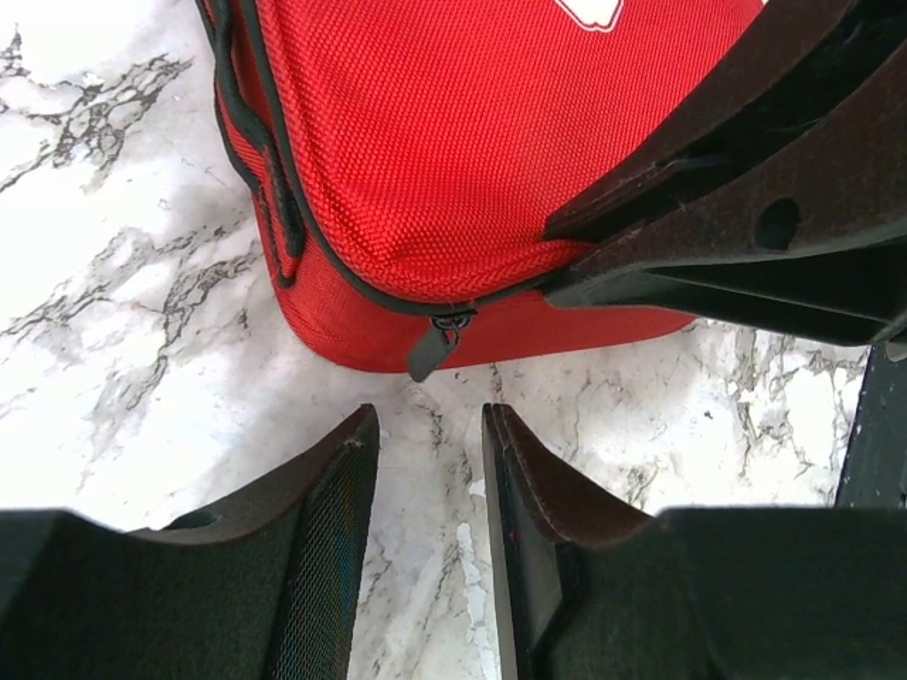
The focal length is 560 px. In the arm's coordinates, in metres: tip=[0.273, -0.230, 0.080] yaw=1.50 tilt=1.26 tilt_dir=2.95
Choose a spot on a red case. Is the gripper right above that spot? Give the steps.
Red case: at (407, 138)
Going straight down, the gripper lands at: (373, 457)
Offset right in the picture ~ -0.017 m (measured in the arm's xy plane; from this camera angle, the point appears right of the landing spot)
Offset up in the picture ~ 0.066 m
Picture right, in the arm's axes = (cos(yaw), sin(yaw)) = (cos(1.50), sin(1.50)) = (0.071, 0.997)
Picture up, in the arm's axes = (-sin(yaw), cos(yaw)) = (-0.997, 0.071)
Move = offset right * picture right + offset up * picture up = -0.017 * (0.071, 0.997) + 0.066 * (-0.997, 0.071) = (-0.067, -0.012) m
Goal = tip + move = (0.273, -0.230) + (-0.067, -0.012) = (0.206, -0.242) m
Length of the move = sqrt((-0.067)**2 + (-0.012)**2) = 0.068 m
Lined up (within 0.02 m)? 0.068 >= 0.02, so no
